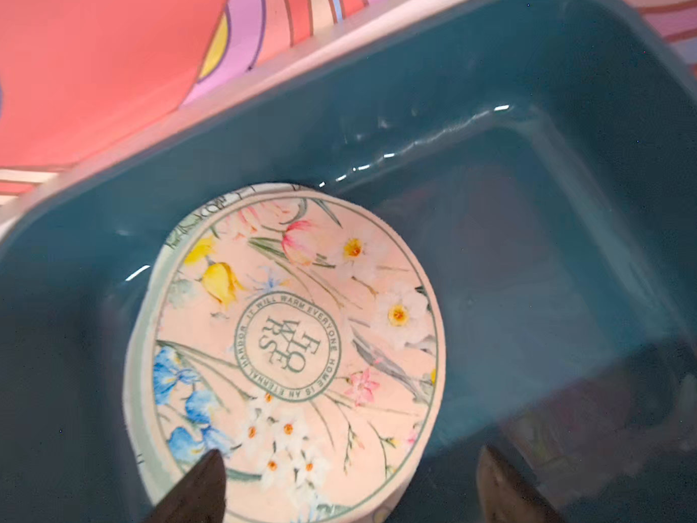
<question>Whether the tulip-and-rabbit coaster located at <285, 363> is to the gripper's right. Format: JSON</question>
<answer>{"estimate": false}</answer>
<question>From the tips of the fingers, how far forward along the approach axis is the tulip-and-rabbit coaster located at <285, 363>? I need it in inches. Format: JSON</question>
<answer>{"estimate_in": 3.6}</answer>
